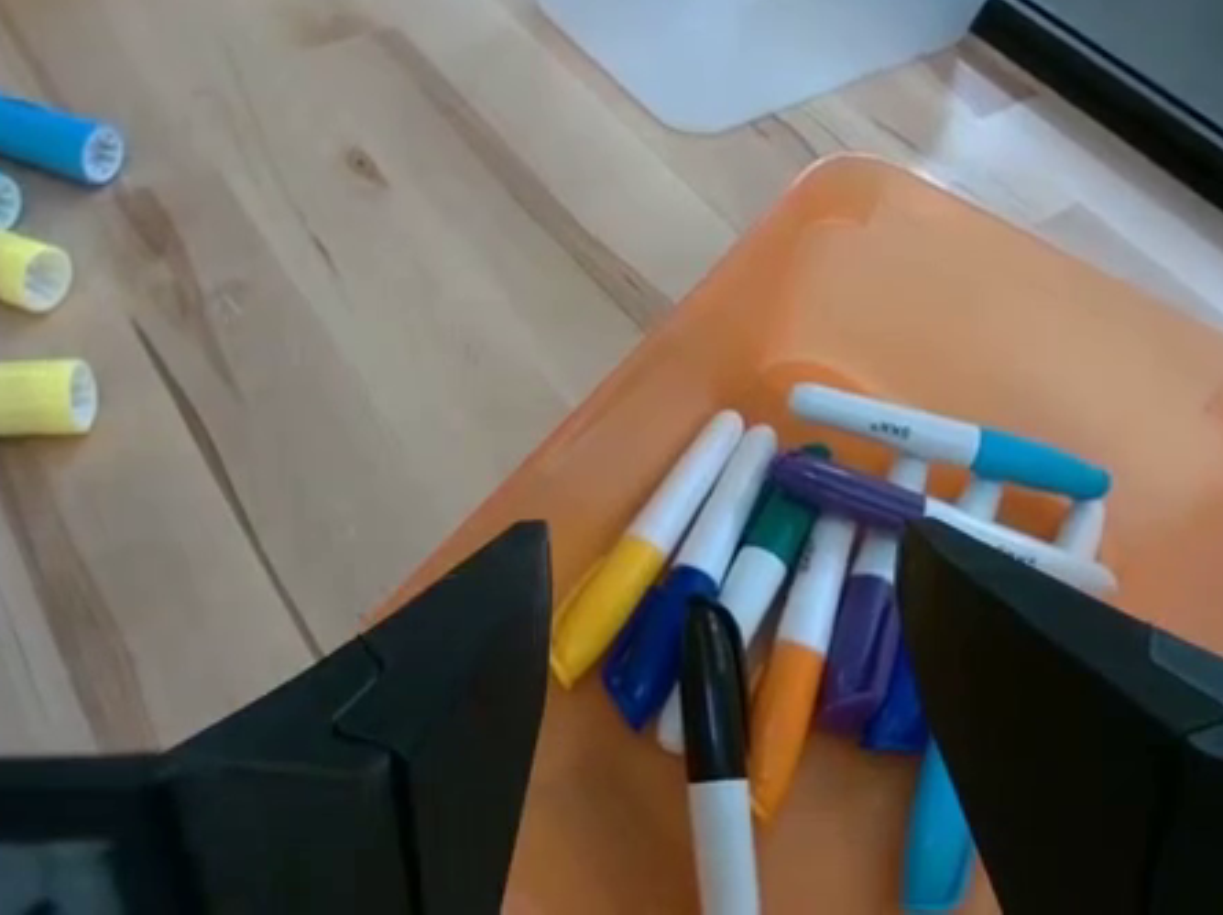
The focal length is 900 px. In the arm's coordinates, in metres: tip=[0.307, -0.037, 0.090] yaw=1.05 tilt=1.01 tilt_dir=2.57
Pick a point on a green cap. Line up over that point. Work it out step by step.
Green cap: pixel (781, 520)
Spot straight below the gripper: (667, 801)
Offset right in the picture ≈ 0.027 m
Offset up in the picture ≈ 0.064 m
Picture right, in the arm's axes = (cos(yaw), sin(yaw)) = (cos(1.05), sin(1.05)) = (0.498, 0.867)
Picture up, in the arm's axes = (-sin(yaw), cos(yaw)) = (-0.867, 0.498)
Move = offset right × picture right + offset up × picture up = 0.027 × (0.498, 0.867) + 0.064 × (-0.867, 0.498) = (-0.042, 0.055) m
Target = tip + move = (0.307, -0.037) + (-0.042, 0.055) = (0.265, 0.018) m
Distance to move = √((-0.042)² + 0.055²) = 0.069 m
Lined up before moving (within 0.02 m)? 0.069 ≥ 0.02, so no
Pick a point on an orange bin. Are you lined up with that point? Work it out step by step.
Orange bin: pixel (886, 295)
Spot straight below the gripper: (667, 801)
Offset right in the picture ≈ 0.059 m
Offset up in the picture ≈ 0.130 m
Picture right, in the arm's axes = (cos(yaw), sin(yaw)) = (cos(1.05), sin(1.05)) = (0.498, 0.867)
Picture up, in the arm's axes = (-sin(yaw), cos(yaw)) = (-0.867, 0.498)
Move = offset right × picture right + offset up × picture up = 0.059 × (0.498, 0.867) + 0.130 × (-0.867, 0.498) = (-0.083, 0.116) m
Target = tip + move = (0.307, -0.037) + (-0.083, 0.116) = (0.224, 0.079) m
Distance to move = √((-0.083)² + 0.116²) = 0.143 m
Lined up (within 0.02 m)? 0.143 ≥ 0.02, so no
